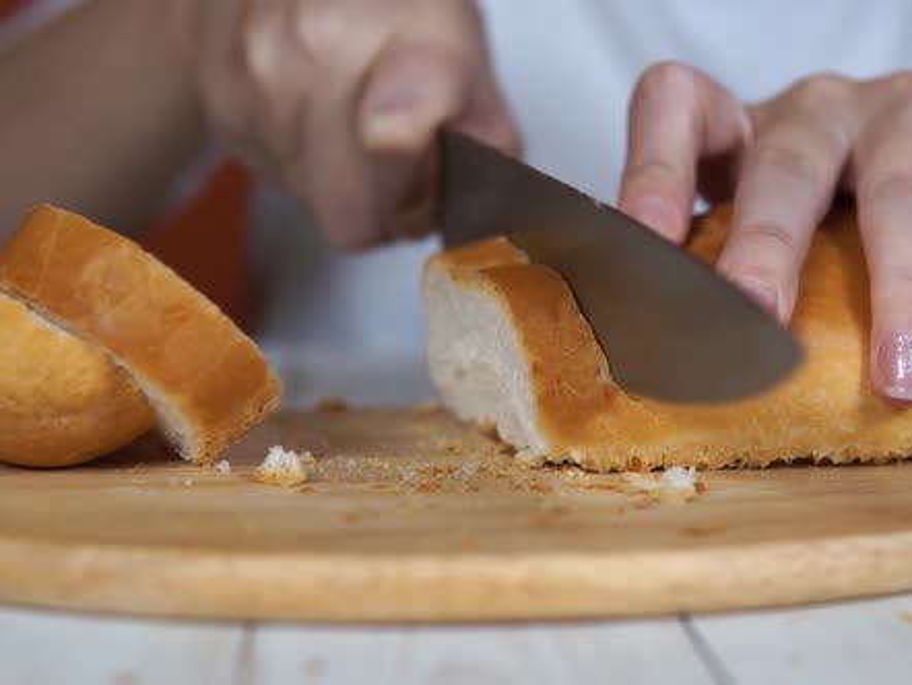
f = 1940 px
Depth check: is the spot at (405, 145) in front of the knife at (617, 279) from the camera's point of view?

no

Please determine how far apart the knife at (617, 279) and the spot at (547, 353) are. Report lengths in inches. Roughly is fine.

Roughly 1in in a straight line.

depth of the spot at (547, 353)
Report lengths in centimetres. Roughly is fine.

It's roughly 52cm from the lens.

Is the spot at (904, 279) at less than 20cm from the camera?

no

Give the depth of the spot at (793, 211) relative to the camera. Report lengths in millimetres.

Around 538mm.

